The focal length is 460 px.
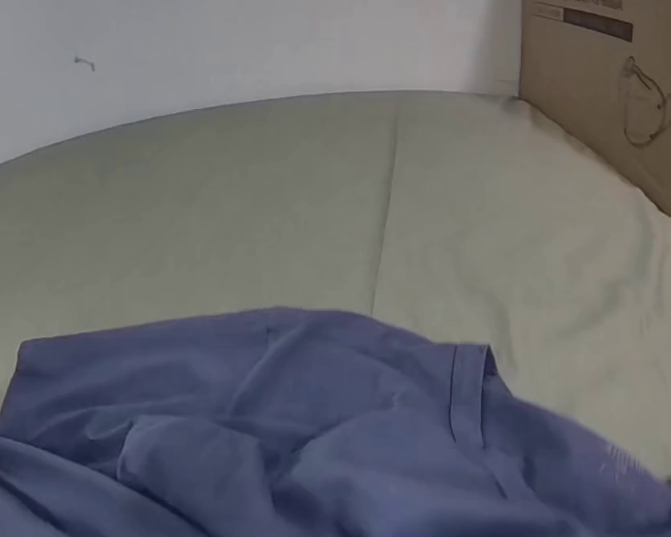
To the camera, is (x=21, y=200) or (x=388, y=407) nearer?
(x=388, y=407)

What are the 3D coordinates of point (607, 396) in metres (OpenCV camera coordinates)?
(0.178, 0.069, 0.257)

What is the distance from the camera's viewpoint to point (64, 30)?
808 mm

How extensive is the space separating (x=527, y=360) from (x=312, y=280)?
0.170 m

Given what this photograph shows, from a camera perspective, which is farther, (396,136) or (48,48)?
(48,48)

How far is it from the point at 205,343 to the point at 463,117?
25.75 inches

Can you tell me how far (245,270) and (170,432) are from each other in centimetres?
18.7

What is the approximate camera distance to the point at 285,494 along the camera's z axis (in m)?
0.182

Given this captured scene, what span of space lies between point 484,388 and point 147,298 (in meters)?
0.264

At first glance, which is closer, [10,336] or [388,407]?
[388,407]

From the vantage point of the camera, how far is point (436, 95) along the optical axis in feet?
3.011

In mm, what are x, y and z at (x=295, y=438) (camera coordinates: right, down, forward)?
(-19, 84, 216)

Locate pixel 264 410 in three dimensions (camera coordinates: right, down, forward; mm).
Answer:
(-38, 76, 235)

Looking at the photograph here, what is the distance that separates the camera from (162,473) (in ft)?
0.611

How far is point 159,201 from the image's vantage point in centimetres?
51.6

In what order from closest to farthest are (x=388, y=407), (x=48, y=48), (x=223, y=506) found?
(x=223, y=506), (x=388, y=407), (x=48, y=48)

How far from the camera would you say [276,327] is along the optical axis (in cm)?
28.9

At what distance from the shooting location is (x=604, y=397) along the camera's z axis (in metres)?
0.256

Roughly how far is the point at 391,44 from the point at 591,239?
662 mm

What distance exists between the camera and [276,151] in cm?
62.6

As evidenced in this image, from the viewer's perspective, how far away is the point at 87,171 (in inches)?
26.63

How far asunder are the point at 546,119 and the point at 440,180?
1.473 feet

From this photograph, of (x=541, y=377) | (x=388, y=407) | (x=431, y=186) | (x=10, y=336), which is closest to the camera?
(x=388, y=407)
